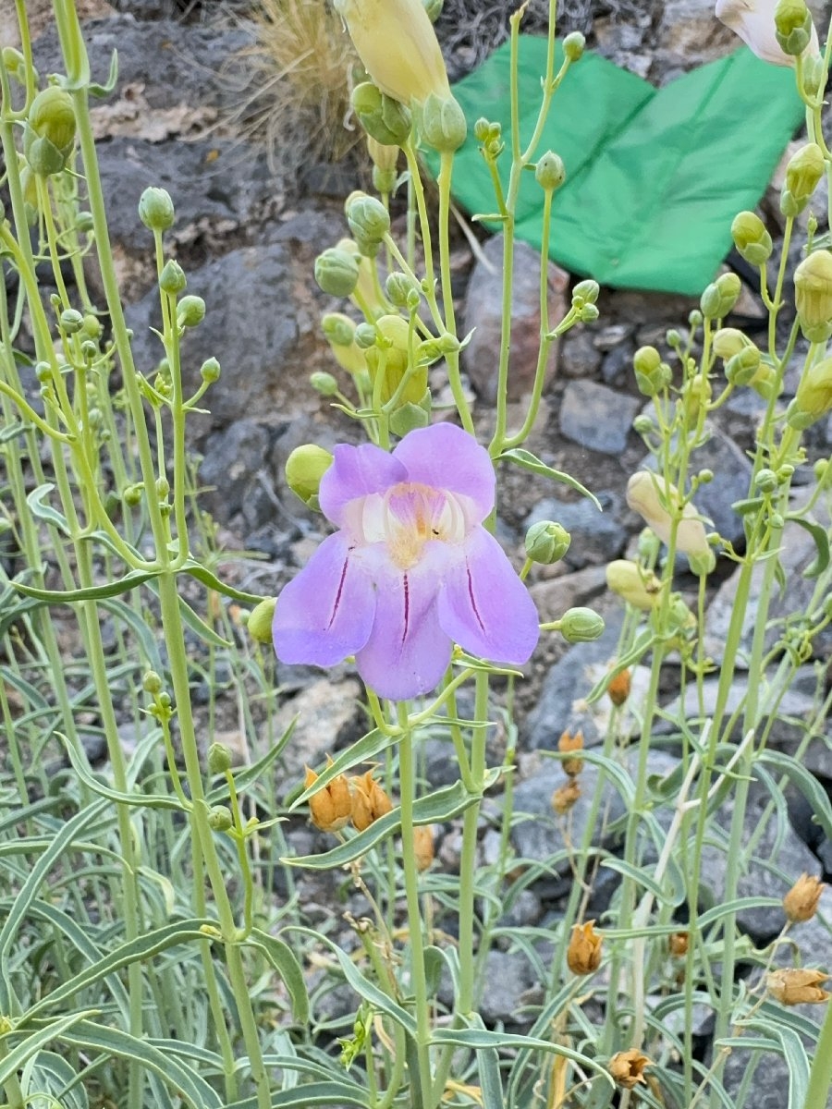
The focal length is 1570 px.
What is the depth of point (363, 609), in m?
0.179
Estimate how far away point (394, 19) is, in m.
0.187
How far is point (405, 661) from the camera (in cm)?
17.6
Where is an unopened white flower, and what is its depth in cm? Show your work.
Position in the image: (661, 517)
Edges: (632, 475), (712, 567)
Span in pixels = sqrt((712 - 632)**2 + (567 - 475)**2) = 122 px
Real span ~ 2.0 cm
Distance = focal length * real span / span in pixels = 1570 * 2.0 / 122 = 25.7 cm
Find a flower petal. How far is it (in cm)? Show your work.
Position in the image: (405, 627)
Edges: (398, 700), (428, 543)
Span in pixels = sqrt((428 - 398)**2 + (700 - 543)**2) = 160 px
Real span ~ 1.8 cm
Distance = focal length * real span / span in pixels = 1570 * 1.8 / 160 = 17.7 cm
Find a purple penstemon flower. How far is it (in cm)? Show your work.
Position in the image: (406, 567)
Edges: (371, 688), (450, 426)
Span in pixels = sqrt((450 - 371)**2 + (688 - 426)**2) = 274 px
Real span ~ 3.1 cm
Distance = focal length * real span / span in pixels = 1570 * 3.1 / 274 = 17.8 cm
